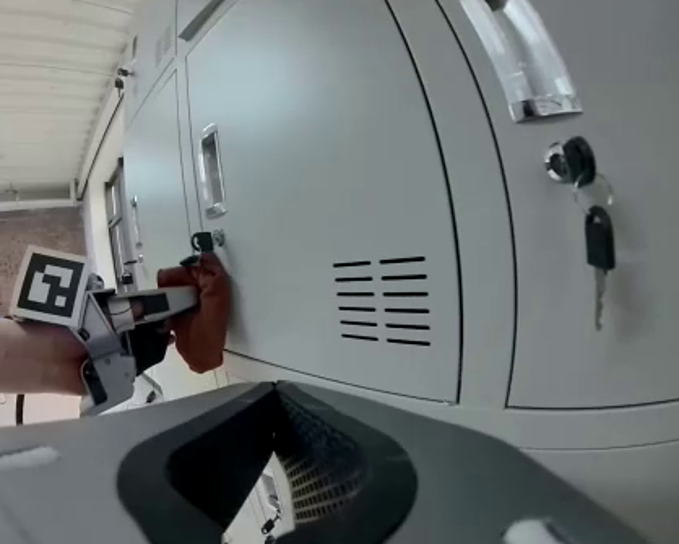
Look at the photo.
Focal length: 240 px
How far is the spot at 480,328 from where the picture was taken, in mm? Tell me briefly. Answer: From the viewpoint of this photo, the spot at 480,328 is 146 millimeters away.
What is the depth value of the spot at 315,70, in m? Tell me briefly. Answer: The spot at 315,70 has a depth from the camera of 0.161 meters.
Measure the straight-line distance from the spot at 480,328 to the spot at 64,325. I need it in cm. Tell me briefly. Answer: As the crow flies, the spot at 480,328 to the spot at 64,325 is 30.4 centimeters.
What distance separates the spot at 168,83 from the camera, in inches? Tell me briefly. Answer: The z-distance from the camera to the spot at 168,83 is 10.3 inches.
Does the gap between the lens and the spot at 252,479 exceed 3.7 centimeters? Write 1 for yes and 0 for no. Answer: 1
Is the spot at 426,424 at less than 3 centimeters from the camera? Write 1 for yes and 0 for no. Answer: 0
